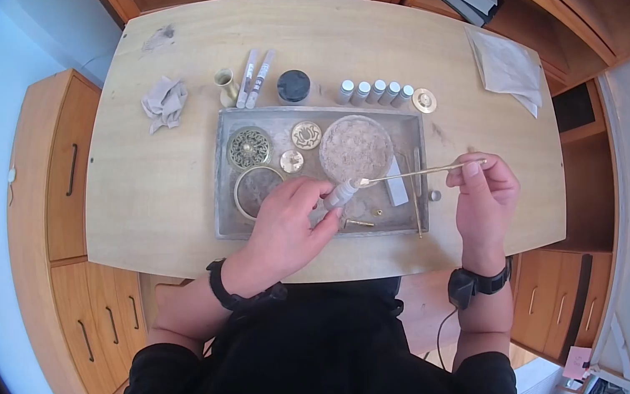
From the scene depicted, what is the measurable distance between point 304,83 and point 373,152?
14.0cm

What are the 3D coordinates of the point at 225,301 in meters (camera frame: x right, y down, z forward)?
(-0.112, 0.128, 0.283)

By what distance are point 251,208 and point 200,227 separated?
0.091 metres

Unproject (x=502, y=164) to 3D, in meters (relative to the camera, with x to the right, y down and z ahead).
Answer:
(0.195, -0.031, 0.214)

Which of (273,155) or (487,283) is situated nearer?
(487,283)

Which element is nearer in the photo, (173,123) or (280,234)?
(280,234)

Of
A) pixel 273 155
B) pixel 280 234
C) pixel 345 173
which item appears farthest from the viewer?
pixel 273 155

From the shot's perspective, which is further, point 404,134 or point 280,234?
point 404,134

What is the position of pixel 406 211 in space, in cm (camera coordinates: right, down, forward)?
(14.2, 2.3, 38.1)

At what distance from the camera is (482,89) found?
0.404 meters

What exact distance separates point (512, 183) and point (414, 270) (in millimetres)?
235

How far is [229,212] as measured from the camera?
0.362 metres

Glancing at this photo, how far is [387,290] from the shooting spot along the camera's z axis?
534mm

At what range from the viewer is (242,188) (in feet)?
1.169

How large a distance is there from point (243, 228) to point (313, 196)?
0.141 metres

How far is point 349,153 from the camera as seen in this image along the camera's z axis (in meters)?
0.328

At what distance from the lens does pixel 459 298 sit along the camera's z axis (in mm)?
275

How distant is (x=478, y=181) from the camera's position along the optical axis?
21.3 centimetres

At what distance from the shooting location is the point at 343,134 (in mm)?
328

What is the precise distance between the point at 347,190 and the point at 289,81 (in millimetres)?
182

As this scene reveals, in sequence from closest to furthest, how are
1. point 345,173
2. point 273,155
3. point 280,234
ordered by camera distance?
point 280,234, point 345,173, point 273,155

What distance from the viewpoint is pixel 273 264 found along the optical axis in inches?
10.37

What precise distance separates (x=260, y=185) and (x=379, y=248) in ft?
0.665
